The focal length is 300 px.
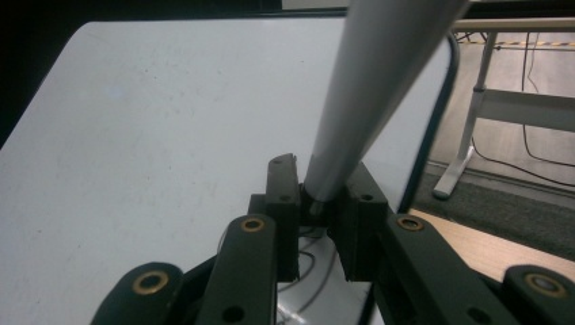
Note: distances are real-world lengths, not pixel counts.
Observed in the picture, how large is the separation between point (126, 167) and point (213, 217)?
0.286 feet

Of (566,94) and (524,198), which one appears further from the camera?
(566,94)

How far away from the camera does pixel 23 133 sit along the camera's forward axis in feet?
0.97

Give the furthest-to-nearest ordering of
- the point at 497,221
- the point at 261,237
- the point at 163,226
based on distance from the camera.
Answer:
1. the point at 497,221
2. the point at 163,226
3. the point at 261,237

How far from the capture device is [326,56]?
0.492 ft

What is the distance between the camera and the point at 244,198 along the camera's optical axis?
0.14 metres

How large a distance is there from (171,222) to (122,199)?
1.94 inches

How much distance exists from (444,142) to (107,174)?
1.72m

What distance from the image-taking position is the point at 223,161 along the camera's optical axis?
154 mm

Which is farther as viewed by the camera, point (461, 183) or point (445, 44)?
point (461, 183)

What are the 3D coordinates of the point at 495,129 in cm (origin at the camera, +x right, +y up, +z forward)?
(111.1, 17.5, 155.9)

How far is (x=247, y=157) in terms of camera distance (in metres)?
0.15

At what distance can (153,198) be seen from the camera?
0.554 ft

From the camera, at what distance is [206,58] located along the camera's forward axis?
193mm

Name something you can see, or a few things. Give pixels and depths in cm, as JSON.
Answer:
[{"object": "grey-white marker", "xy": [379, 87], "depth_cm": 4.4}, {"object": "scribbled lines", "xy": [312, 264], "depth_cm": 10.0}]

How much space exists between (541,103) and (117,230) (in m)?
1.58

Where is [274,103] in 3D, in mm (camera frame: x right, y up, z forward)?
(-6, 30, 152)

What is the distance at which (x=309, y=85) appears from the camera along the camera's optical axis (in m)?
0.15
